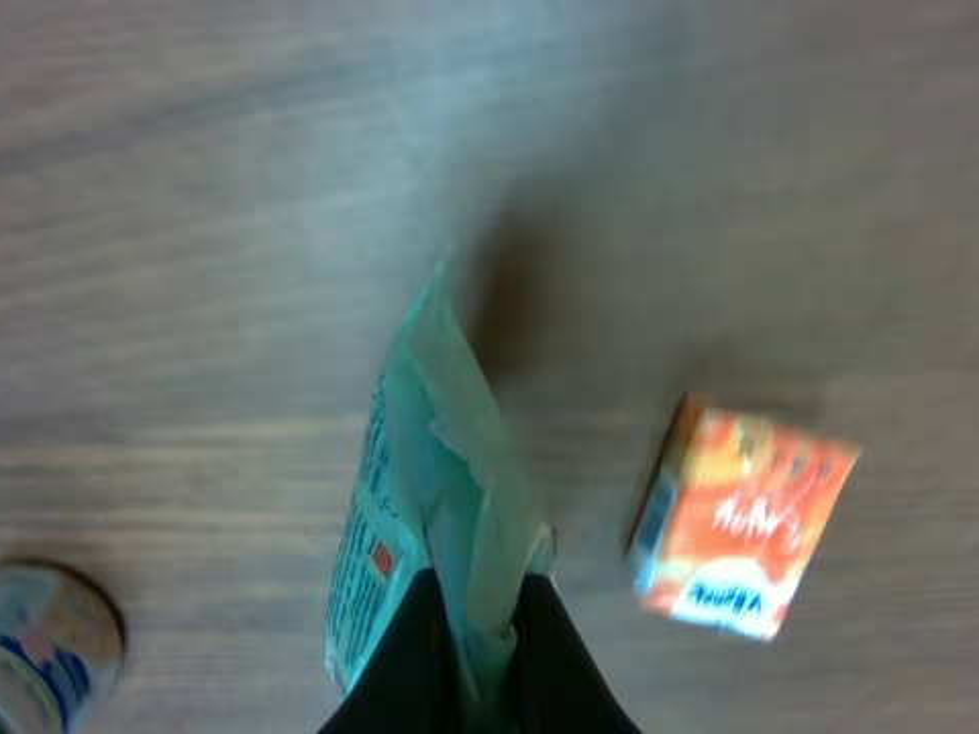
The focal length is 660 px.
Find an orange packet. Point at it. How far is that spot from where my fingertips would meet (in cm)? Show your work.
Where the fingertips would meet: pixel (492, 606), depth ≈ 9.5 cm
Orange packet: pixel (751, 478), depth ≈ 20.9 cm
Forward = object depth - fingertip depth = 20.9 - 9.5 = 11.4 cm
Right of the fingertips ≈ 8.1 cm
Down from the fingertips ≈ 0.1 cm
Distance = sqrt(forward^2 + right^2 + down^2) = sqrt(11.4^2 + 8.1^2 + 0.1^2) = 14.0 cm
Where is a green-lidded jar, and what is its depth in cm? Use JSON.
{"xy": [3, 665], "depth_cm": 20.9}
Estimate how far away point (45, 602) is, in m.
0.235
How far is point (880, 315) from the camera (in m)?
0.224
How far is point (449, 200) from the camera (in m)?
0.214
